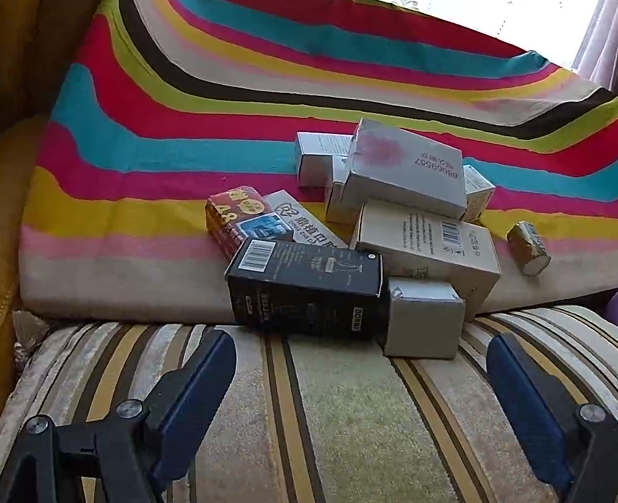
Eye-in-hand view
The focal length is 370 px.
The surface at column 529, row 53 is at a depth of 25.4 inches.
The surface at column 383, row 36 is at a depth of 24.5 inches.
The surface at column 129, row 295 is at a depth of 8.8 inches.
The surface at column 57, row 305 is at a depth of 8.2 inches.
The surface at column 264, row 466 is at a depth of 4.9 inches.
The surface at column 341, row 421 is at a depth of 5.8 inches.
